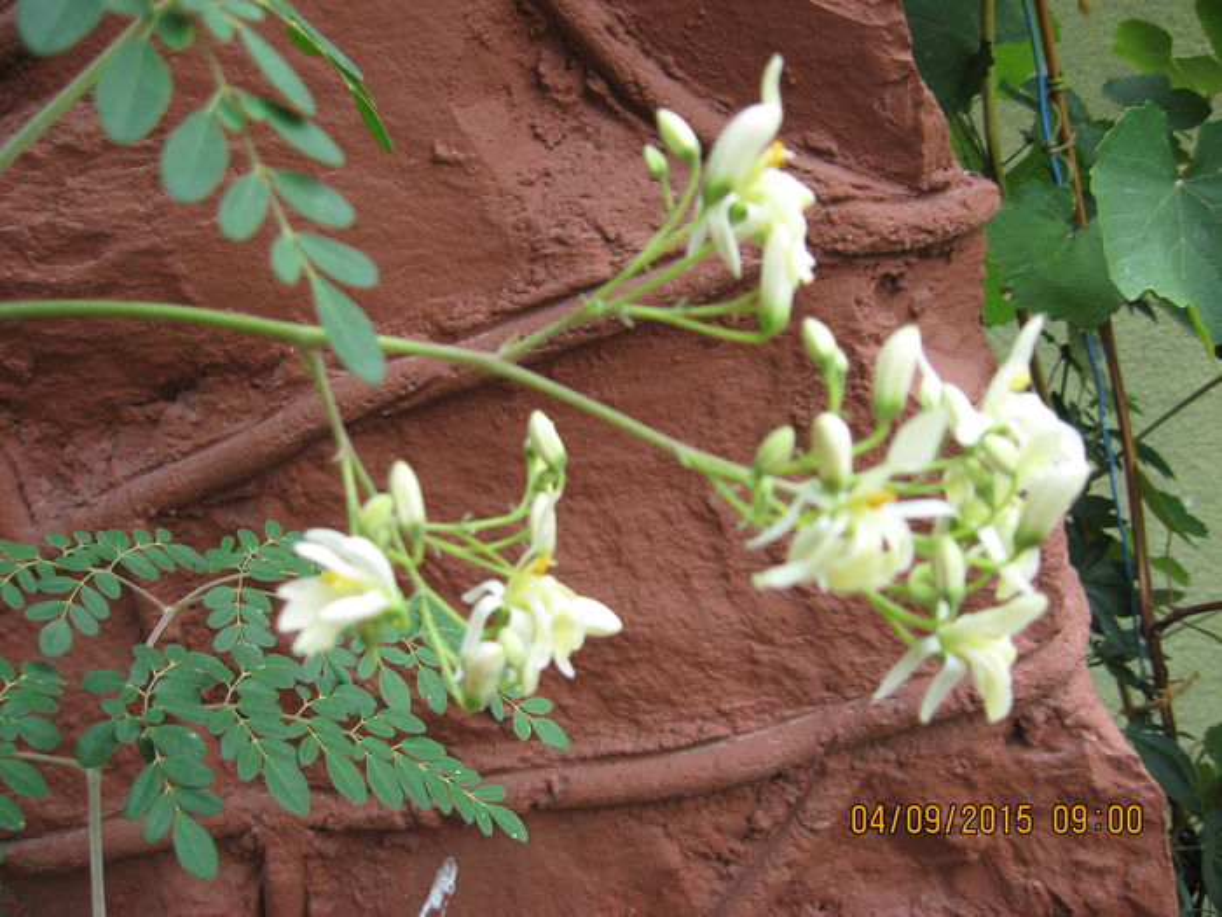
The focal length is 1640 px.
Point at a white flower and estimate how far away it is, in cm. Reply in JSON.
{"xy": [758, 203], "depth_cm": 27.4}
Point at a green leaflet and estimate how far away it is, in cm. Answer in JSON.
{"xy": [133, 93], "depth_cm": 25.5}
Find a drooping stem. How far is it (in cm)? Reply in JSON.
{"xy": [337, 425], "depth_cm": 27.1}
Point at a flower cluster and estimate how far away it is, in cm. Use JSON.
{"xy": [945, 488], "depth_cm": 26.4}
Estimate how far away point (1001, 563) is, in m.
0.252
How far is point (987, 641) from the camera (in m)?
0.260
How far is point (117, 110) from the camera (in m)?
0.253
